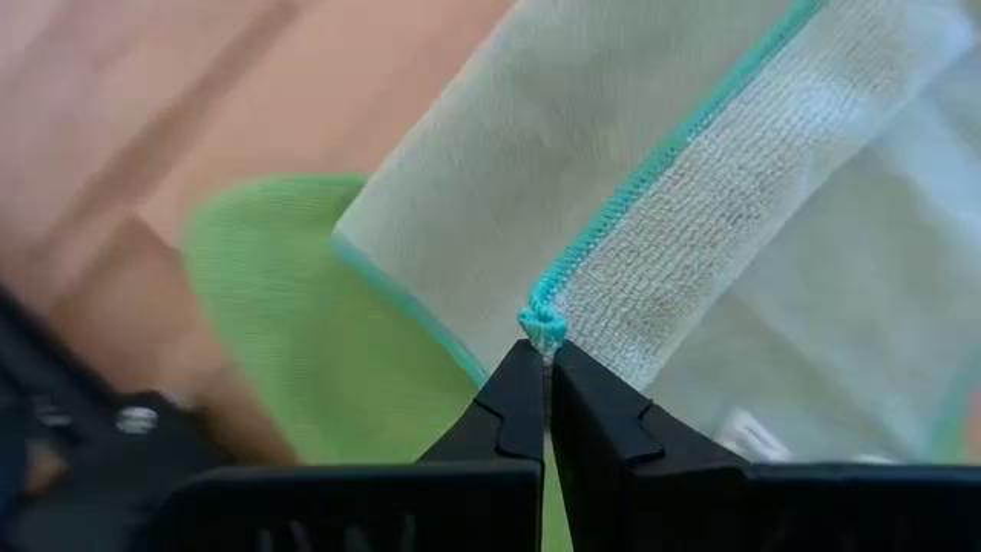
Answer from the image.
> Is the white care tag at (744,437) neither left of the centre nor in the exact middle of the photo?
yes
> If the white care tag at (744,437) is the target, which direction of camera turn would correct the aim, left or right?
right
